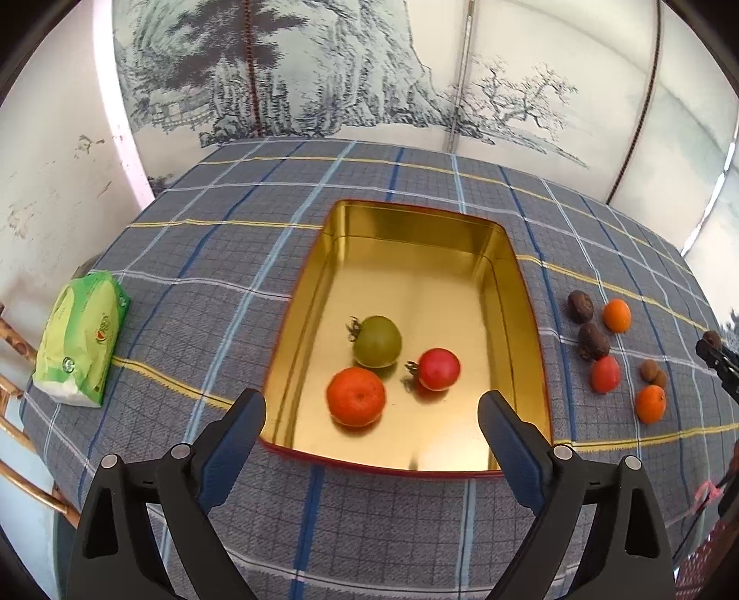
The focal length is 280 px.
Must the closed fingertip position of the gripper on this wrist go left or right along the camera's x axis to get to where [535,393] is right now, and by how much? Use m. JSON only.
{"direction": "right", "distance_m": 0.114}

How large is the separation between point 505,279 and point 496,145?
1.728ft

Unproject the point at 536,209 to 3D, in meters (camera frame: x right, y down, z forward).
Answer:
(0.278, -0.173, 0.393)

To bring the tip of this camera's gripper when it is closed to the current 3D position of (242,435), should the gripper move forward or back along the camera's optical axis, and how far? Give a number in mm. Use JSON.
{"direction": "back", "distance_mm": 47}

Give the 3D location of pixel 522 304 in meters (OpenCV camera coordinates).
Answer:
(0.124, -0.007, 0.209)

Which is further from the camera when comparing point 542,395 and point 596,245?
point 596,245

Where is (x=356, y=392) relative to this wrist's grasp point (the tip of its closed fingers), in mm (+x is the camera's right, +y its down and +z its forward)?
(-8, 14, 39)

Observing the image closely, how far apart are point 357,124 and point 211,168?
0.36 metres

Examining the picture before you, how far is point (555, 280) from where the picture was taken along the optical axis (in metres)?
0.29

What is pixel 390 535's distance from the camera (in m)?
0.14

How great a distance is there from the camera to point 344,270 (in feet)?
0.91

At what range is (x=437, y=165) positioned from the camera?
0.46 m

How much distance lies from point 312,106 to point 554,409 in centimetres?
73.7

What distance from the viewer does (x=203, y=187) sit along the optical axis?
0.40 metres

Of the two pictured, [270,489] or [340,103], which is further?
[340,103]

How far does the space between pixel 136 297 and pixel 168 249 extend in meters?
0.08

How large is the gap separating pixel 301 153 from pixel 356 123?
0.21 metres

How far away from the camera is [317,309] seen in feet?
0.80

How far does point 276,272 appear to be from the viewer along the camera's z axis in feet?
0.90

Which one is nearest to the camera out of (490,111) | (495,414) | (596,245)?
(495,414)

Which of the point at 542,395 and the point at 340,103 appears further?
the point at 340,103

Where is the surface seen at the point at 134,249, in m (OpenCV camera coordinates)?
(-0.340, -0.091, 0.295)

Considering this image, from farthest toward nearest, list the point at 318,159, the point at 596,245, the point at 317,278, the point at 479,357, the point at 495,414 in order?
the point at 318,159, the point at 596,245, the point at 317,278, the point at 479,357, the point at 495,414

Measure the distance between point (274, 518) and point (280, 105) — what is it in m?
0.77

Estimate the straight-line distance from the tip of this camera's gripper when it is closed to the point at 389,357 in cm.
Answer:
6.8

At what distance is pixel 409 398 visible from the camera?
201 millimetres

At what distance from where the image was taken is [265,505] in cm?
14.6
